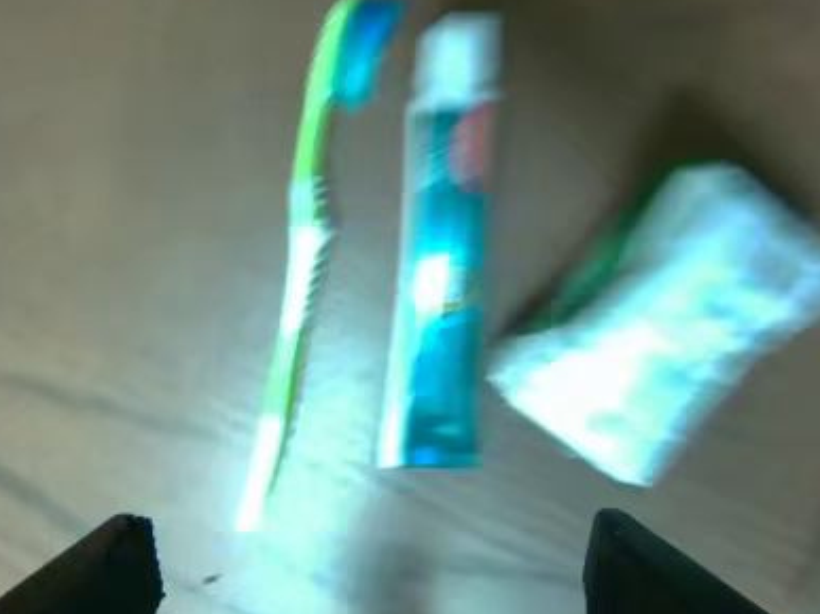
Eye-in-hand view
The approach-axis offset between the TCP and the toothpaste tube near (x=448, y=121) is 12 cm.
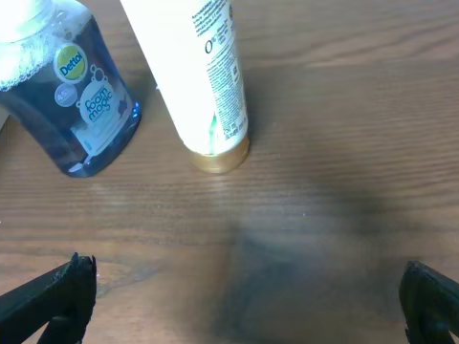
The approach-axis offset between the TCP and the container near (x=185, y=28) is 7 cm.
